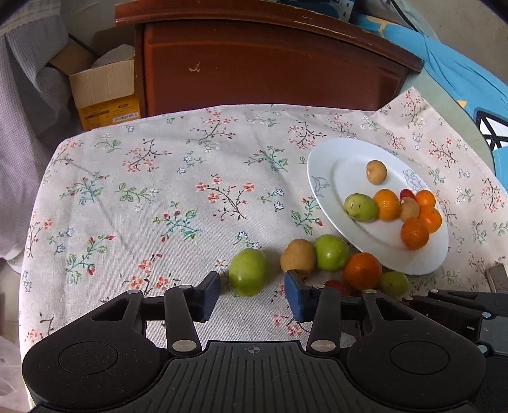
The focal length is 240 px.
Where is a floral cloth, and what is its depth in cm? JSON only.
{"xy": [159, 197], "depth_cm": 20.9}
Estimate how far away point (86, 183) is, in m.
0.202
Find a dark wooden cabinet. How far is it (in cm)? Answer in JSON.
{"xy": [270, 64], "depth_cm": 27.0}
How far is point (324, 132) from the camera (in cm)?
31.0
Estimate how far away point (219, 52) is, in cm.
23.8
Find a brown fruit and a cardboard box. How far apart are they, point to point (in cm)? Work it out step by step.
Brown fruit: at (298, 256), depth: about 17.0 cm
Cardboard box: at (104, 91), depth: about 31.2 cm
Offset in the image plane: about 38.9 cm
Depth offset = 31.2 - 17.0 = 14.2 cm
Distance = sqrt(offset in the image plane^2 + depth offset^2) = sqrt(38.9^2 + 14.2^2) = 41.4 cm
